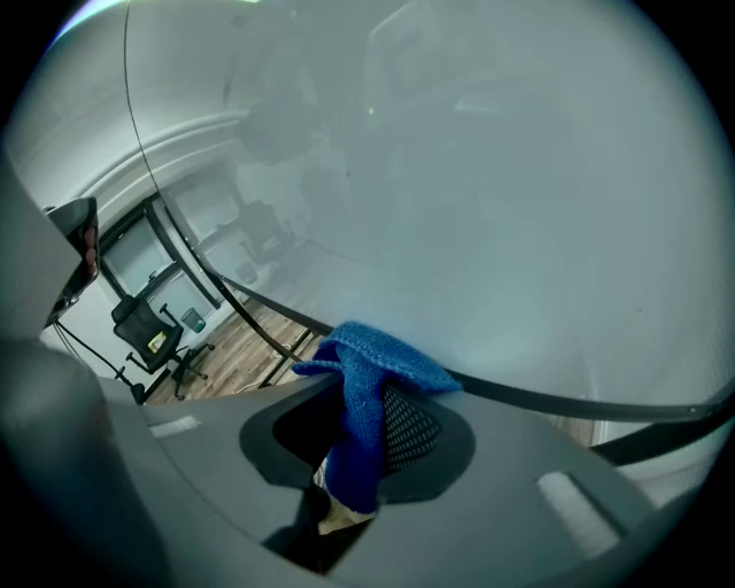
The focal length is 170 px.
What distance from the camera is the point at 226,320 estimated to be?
1.69 metres

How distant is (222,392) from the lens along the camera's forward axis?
986 millimetres

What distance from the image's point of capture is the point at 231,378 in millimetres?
1069

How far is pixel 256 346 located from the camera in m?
1.27

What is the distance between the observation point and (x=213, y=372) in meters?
1.15

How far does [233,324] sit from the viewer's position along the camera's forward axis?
1606 millimetres

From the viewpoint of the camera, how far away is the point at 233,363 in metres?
1.18
